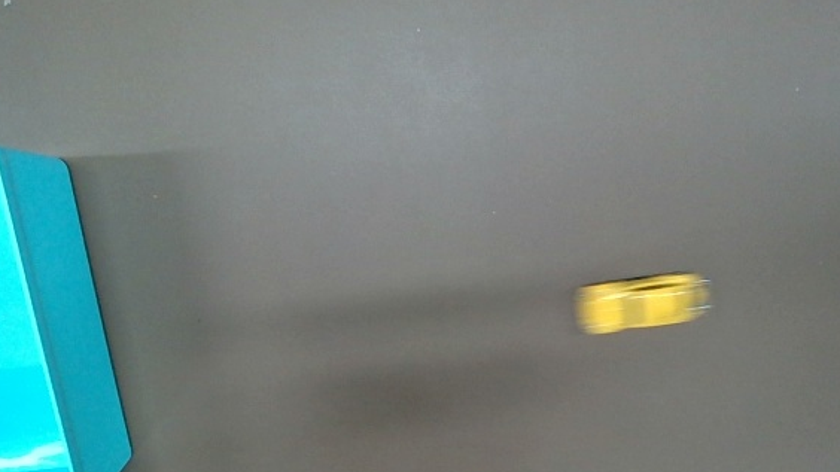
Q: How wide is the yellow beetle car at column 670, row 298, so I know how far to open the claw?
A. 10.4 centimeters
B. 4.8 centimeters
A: B
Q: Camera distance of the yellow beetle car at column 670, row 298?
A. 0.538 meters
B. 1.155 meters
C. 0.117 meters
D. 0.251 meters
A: A
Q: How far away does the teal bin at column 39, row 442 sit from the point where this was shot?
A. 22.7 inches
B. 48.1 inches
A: A
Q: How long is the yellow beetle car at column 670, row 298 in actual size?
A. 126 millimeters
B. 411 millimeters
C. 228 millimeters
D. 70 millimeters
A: A
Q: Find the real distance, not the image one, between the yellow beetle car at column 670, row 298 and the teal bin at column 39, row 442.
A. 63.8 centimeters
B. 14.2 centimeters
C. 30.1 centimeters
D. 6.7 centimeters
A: A
